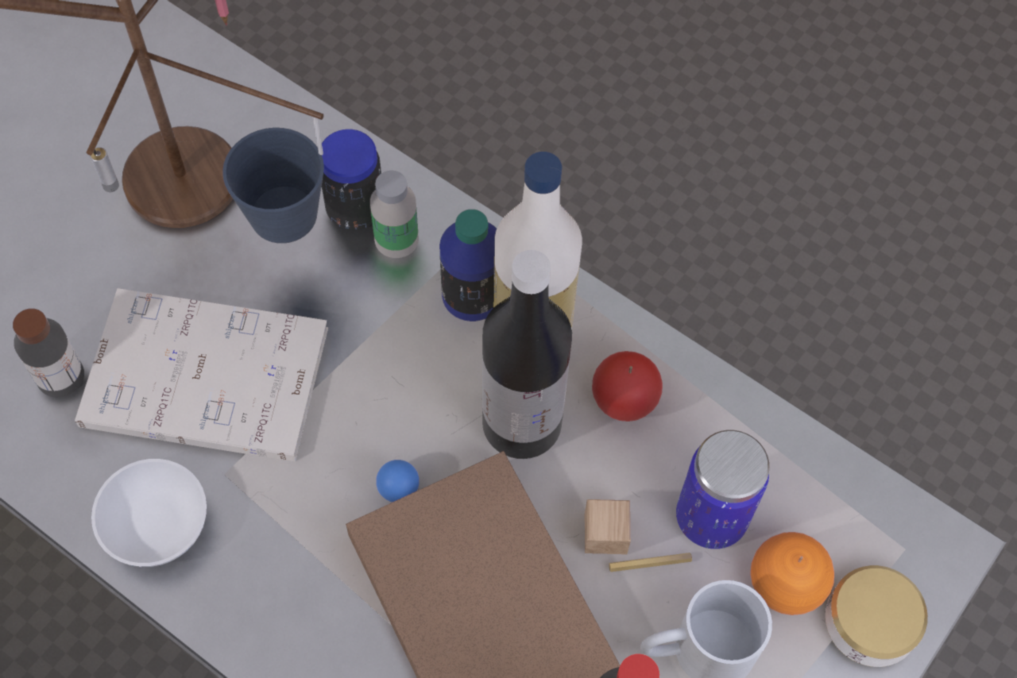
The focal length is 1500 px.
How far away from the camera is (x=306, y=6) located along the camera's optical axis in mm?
2602

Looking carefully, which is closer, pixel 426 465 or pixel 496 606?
pixel 496 606

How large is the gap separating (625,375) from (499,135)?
45.94 inches

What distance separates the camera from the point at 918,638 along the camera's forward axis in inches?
51.51

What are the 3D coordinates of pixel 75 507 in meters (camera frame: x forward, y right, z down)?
(1.388, -0.400, 0.156)

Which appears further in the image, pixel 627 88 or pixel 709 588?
pixel 627 88

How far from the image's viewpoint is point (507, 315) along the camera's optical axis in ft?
4.014

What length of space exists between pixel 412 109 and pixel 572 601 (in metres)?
1.355

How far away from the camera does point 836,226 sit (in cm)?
241.8

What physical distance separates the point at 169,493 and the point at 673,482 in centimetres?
46.9

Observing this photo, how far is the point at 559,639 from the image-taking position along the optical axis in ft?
4.279

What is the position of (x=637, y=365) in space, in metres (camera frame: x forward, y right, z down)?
(1.394, 0.120, 0.025)

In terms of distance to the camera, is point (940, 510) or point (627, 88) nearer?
point (940, 510)

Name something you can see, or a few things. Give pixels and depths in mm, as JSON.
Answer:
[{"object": "ball", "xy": [396, 479], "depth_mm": 1362}, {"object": "book", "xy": [203, 375], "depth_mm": 1432}]

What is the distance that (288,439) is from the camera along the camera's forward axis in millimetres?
1403

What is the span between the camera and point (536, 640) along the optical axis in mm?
1304

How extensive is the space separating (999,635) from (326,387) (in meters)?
1.160

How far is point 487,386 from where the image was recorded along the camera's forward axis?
1.317 m
